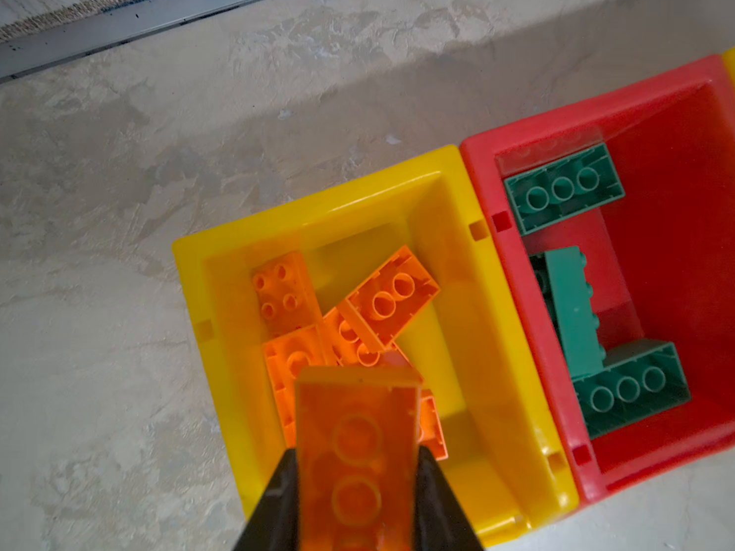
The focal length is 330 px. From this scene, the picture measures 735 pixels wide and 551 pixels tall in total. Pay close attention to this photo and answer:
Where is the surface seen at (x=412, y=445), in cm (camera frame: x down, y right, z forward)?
(3.9, 1.1, 8.2)

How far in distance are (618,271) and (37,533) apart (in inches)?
14.85

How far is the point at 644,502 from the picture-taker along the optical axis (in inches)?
8.47

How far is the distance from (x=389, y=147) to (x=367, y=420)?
17.1cm

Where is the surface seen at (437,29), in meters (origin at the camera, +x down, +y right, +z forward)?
(-0.151, 0.045, 0.219)

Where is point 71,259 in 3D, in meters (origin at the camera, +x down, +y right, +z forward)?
(-0.009, -0.181, 0.195)

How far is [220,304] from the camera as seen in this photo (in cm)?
13.2

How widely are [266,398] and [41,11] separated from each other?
0.910ft

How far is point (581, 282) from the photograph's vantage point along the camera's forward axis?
0.592ft

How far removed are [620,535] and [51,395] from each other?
1.158ft

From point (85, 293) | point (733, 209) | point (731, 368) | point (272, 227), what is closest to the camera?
point (272, 227)

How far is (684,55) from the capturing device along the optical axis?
0.232 meters

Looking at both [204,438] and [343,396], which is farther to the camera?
[204,438]

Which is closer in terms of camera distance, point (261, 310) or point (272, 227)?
point (272, 227)

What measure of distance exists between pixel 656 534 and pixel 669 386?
0.310 ft

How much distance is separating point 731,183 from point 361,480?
0.189 meters

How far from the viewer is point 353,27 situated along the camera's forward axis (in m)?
0.215

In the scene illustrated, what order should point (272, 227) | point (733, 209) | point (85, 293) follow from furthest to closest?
point (85, 293), point (733, 209), point (272, 227)

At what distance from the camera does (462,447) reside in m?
0.204

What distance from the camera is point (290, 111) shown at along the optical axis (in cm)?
20.9

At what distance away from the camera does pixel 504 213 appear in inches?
5.29

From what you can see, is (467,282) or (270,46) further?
(270,46)

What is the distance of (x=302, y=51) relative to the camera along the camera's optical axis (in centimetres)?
21.2
